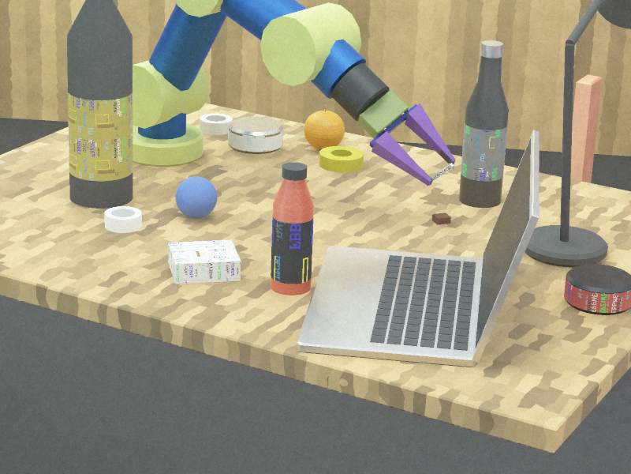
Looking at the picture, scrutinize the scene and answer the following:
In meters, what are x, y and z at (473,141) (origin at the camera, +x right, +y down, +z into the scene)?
(0.220, -0.134, 2.319)

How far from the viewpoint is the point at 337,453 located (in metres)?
3.425

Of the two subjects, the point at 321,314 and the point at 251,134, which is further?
the point at 251,134

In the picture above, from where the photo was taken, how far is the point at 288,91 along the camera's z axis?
208.41 inches

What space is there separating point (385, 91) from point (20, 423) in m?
1.571

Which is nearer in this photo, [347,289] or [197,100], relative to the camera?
[347,289]

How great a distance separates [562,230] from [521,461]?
1330 millimetres

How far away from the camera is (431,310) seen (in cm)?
198.4

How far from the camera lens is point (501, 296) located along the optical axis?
6.020 ft

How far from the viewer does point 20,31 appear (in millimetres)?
5294

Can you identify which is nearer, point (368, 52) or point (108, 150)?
point (108, 150)

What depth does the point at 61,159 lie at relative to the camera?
2475mm

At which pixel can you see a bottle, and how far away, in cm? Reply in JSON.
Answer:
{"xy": [292, 233], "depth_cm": 201.1}

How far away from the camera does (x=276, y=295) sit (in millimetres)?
2038

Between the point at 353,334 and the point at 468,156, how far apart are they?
19.88 inches

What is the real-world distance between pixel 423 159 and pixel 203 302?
0.636 meters

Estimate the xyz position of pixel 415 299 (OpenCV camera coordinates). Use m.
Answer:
(0.121, 0.075, 2.015)

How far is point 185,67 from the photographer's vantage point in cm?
240.9
